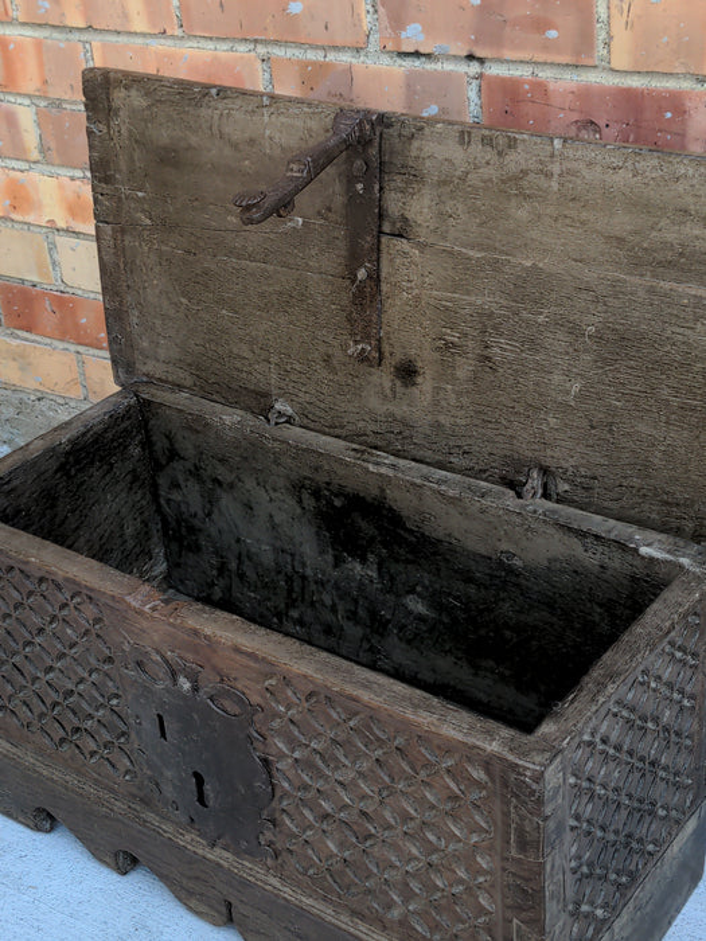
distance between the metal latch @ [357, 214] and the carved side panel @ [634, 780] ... 61 cm
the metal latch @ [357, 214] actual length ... 24 cm
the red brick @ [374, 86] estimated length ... 21 cm
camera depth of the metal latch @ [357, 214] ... 187 cm
